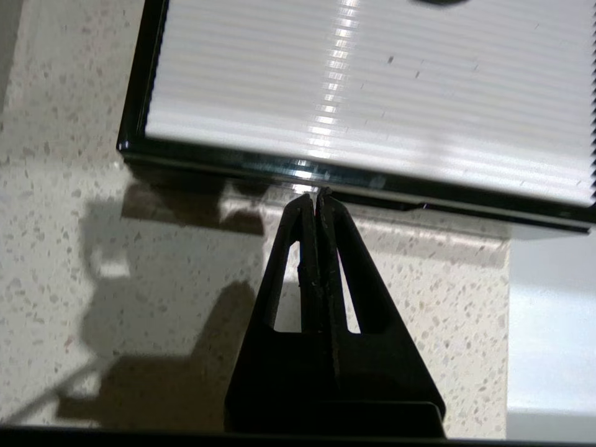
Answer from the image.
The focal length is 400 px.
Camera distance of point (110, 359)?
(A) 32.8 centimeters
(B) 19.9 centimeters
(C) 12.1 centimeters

(B)

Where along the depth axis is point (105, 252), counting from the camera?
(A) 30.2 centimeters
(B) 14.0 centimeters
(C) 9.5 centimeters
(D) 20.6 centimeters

(D)

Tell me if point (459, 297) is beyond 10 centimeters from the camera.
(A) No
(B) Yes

(B)

